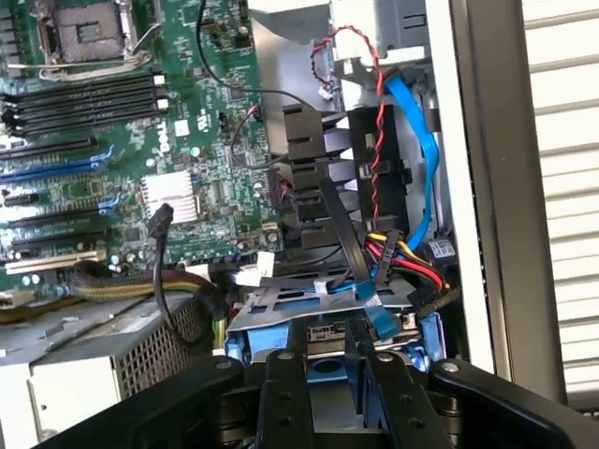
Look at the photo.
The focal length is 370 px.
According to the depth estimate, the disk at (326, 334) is twenty centimetres from the camera.
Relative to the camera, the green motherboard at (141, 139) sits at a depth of thirty-three centimetres.
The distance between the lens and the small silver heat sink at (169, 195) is thirty-three centimetres.
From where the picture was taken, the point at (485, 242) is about eighteen centimetres away.
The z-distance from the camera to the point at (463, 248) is eighteen centimetres.
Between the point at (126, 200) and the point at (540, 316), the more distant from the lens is the point at (126, 200).
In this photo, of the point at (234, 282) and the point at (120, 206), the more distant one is the point at (120, 206).
